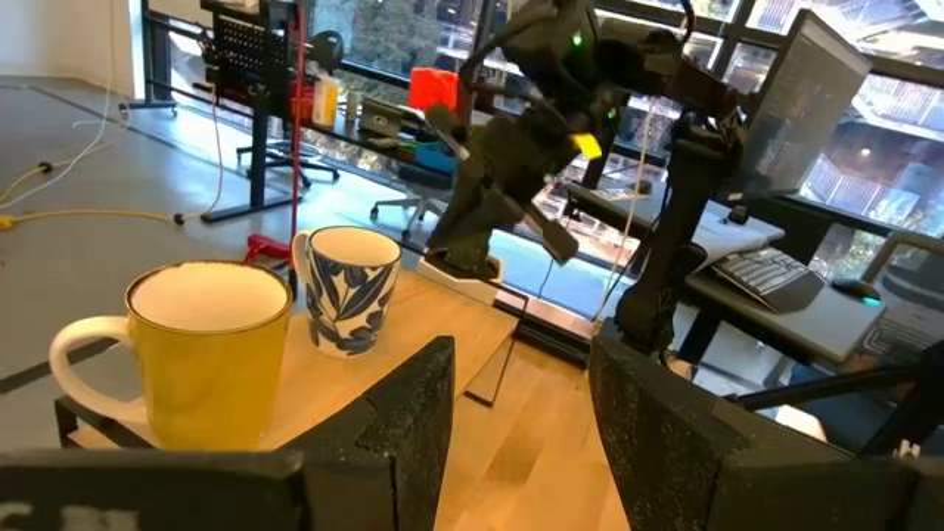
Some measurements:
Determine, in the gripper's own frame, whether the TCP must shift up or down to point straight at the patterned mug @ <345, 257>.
down
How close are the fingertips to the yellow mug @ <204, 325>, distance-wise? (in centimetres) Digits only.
26.3
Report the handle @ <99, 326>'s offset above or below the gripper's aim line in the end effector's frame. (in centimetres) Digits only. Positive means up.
-7.4
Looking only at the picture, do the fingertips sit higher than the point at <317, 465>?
yes
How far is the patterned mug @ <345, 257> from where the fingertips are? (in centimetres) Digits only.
37.1
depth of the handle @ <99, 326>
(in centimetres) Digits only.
28.6
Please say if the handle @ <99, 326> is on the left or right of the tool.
left
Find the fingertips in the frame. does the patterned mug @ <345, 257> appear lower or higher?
higher
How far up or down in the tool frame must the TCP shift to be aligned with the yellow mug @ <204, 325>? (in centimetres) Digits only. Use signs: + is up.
-7.9
